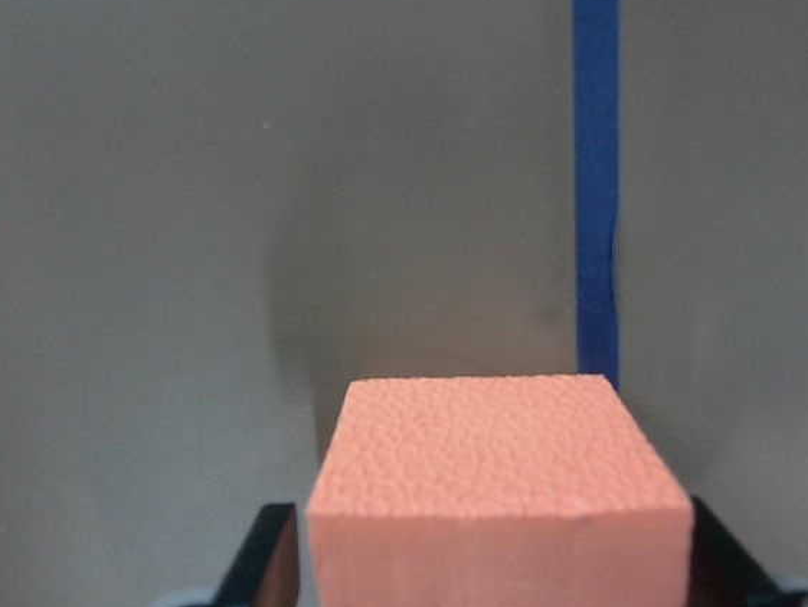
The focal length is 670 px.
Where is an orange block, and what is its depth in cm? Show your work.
Position in the image: (500, 502)
Endpoints: (310, 499), (689, 499)
Apparent size = 689 - 310 = 379 px
True size ≈ 5.9 cm
Depth = focal length * true size / apparent size = 670 * 5.9 / 379 = 10.4 cm
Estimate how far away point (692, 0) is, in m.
0.144
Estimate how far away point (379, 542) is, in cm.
10.2
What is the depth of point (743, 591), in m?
0.113
